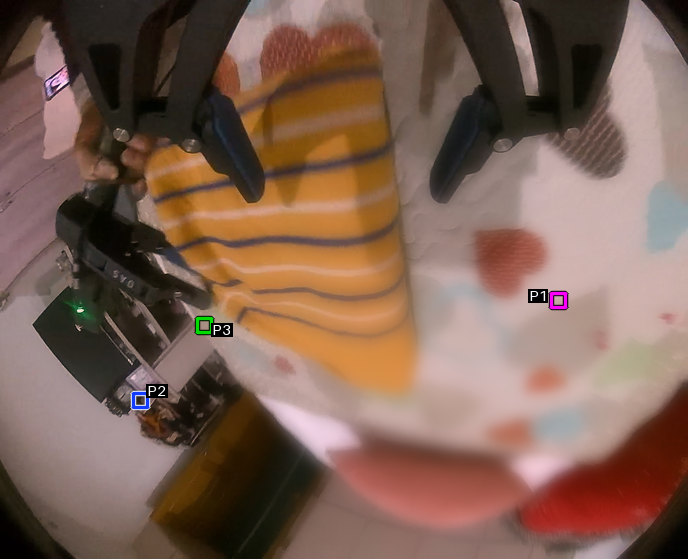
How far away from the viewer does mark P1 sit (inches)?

6.4

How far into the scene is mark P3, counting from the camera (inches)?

19.7

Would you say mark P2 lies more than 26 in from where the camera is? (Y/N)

Y

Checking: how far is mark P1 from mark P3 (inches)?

23.3

